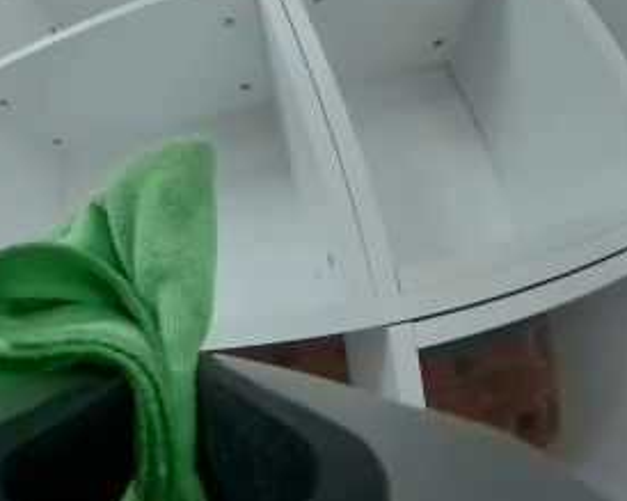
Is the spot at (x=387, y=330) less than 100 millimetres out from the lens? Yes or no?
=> No
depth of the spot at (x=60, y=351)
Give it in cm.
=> Looks like 8.0 centimetres.
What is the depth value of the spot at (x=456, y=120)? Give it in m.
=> The camera is 0.522 metres from the spot at (x=456, y=120).
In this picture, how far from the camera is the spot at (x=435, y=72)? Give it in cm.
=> Approximately 53.2 centimetres.
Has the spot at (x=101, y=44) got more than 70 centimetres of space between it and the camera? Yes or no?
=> No
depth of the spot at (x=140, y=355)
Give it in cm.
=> Roughly 9.1 centimetres.
